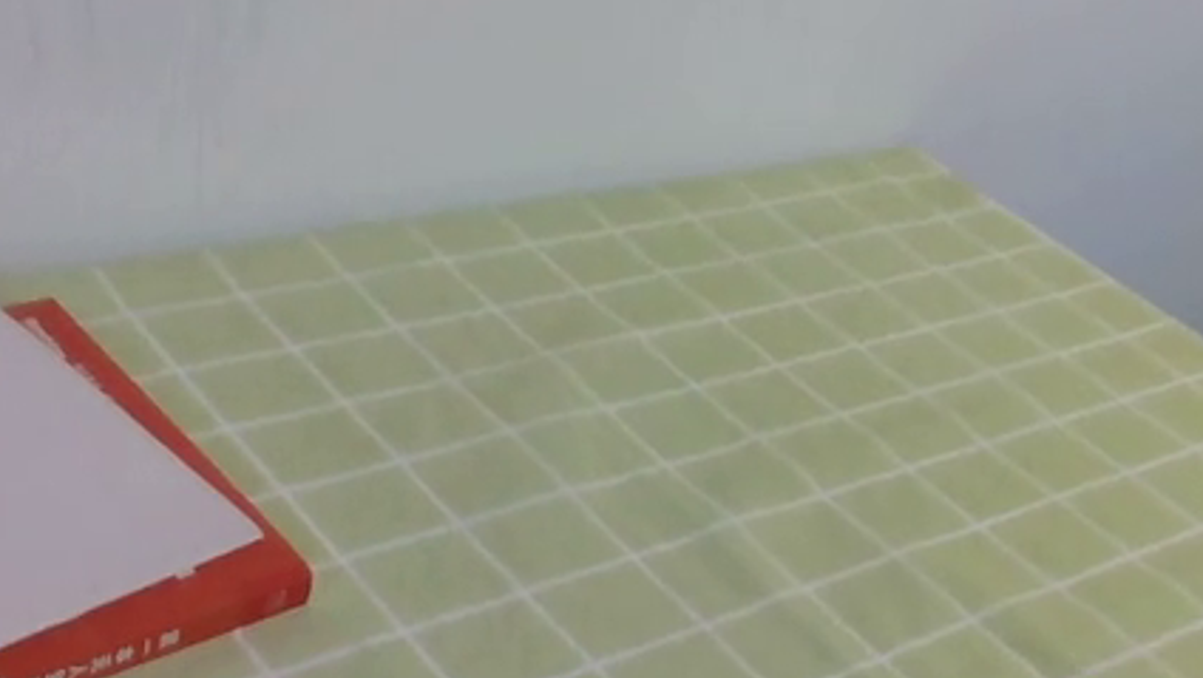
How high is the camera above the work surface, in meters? about 0.367 m
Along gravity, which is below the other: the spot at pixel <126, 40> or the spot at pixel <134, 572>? the spot at pixel <134, 572>
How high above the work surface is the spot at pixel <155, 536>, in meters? about 0.018 m
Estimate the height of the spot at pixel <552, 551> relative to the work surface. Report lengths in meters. about 0.000 m
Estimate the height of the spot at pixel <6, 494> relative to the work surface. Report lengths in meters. about 0.018 m
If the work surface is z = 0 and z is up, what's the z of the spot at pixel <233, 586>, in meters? about 0.015 m
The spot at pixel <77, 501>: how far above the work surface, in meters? about 0.018 m
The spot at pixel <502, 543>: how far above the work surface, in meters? about 0.000 m
